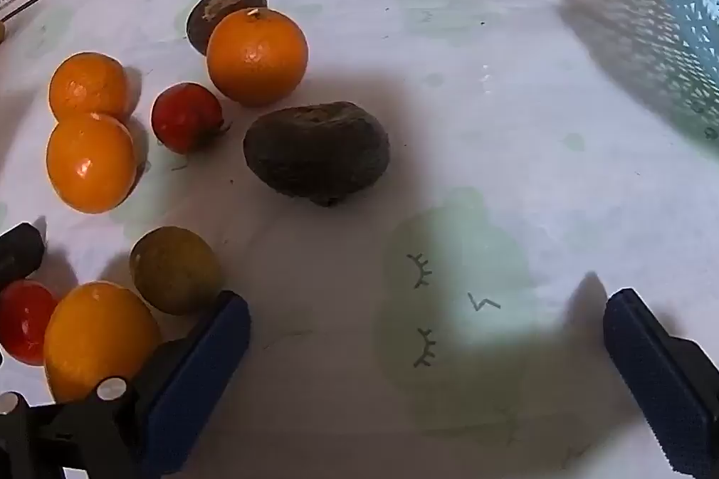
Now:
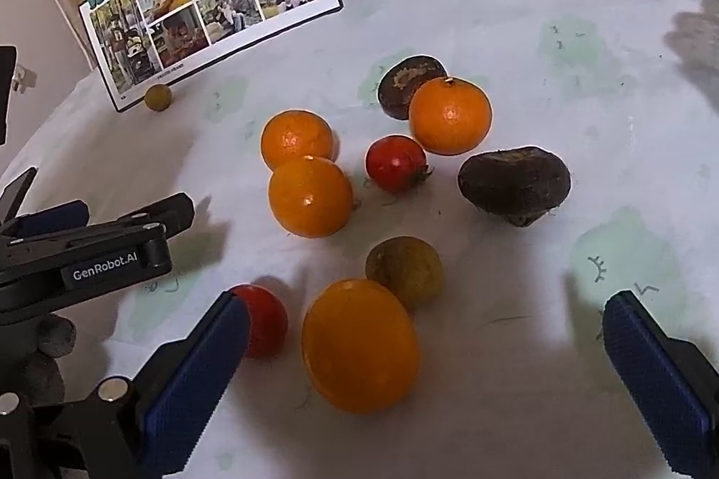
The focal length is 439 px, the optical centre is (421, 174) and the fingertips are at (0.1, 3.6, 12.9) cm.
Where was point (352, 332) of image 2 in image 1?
[81, 361]
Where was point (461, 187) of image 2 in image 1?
[247, 157]
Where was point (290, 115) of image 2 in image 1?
[77, 60]
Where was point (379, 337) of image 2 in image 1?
[111, 367]
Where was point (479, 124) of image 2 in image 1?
[287, 69]
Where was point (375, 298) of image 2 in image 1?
[120, 315]
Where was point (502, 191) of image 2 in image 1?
[293, 167]
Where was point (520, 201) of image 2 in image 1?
[317, 178]
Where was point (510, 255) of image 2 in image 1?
[308, 245]
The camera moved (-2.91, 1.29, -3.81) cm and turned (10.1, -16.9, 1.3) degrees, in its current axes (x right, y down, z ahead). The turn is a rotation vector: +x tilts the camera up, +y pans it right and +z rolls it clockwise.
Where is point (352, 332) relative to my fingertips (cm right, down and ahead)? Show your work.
Match in image 1: (81, 361)
Lens distortion: too large to triangulate
Depth ≈ 12.2 cm
Right of the camera ≈ -2.1 cm
Down from the camera ≈ 4.7 cm
From the fingertips = (right, down, depth) - fingertips = (-2.1, 4.7, 12.2) - (0.1, 3.6, 12.9) = (-2.2, 1.1, -0.7) cm
Would closing now pinch that exact spot? maybe
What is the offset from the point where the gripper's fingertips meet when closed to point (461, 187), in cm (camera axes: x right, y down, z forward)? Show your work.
Match in image 1: (247, 157)
Lens distortion: too large to triangulate
Depth ≈ 16.9 cm
Right of the camera = (x - centre x) × depth / focal length = (461 - 421) × 16.9 / 439 = 1.5 cm
Down from the camera = (y - centre y) × depth / focal length = (187 - 174) × 16.9 / 439 = 0.5 cm
From the fingertips = (right, down, depth) - fingertips = (1.5, 0.5, 16.9) - (0.1, 3.6, 12.9) = (1.4, -3.1, 4.0) cm
Would closing now pinch that exact spot? no
